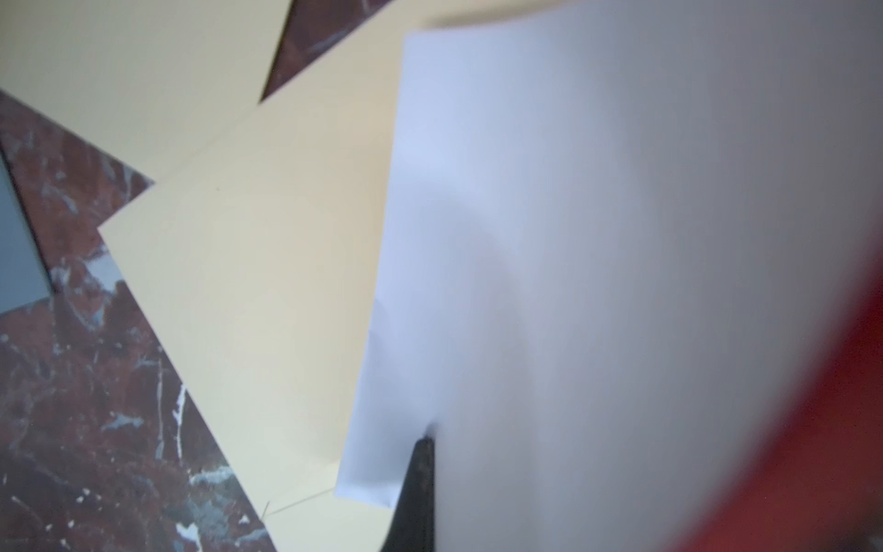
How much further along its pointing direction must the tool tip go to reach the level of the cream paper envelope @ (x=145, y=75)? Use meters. That'd be 0.048 m.
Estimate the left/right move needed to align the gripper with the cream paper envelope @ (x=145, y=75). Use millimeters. Roughly 90 mm to the left.
